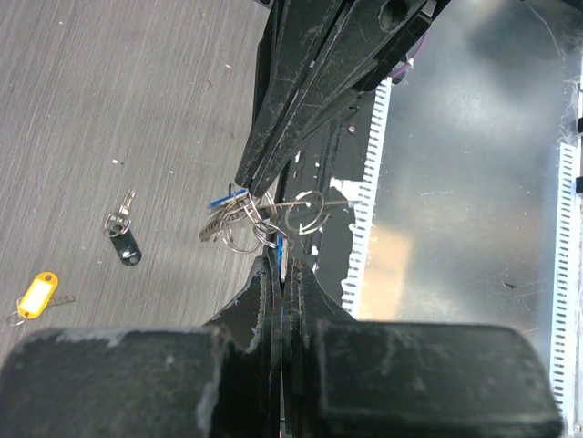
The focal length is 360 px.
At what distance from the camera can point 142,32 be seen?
0.43 m

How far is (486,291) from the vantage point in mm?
524

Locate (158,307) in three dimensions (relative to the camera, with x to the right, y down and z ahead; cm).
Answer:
(-15.0, 9.6, 39.7)

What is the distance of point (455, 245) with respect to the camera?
519mm

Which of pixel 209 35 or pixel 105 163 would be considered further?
pixel 209 35

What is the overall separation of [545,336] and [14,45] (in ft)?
2.64

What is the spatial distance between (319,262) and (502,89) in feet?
1.43

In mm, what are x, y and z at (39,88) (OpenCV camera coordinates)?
(-280, -147, 391)

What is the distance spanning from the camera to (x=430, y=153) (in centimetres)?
52.8

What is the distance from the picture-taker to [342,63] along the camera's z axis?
0.12 m

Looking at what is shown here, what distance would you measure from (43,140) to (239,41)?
0.26 meters

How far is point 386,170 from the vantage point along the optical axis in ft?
1.65

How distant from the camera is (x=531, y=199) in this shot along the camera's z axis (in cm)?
57.5

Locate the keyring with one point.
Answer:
(264, 217)

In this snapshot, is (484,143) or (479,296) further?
(484,143)

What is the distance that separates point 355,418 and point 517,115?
698 millimetres

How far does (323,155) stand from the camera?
1.568ft

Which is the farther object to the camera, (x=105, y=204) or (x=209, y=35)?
(x=209, y=35)
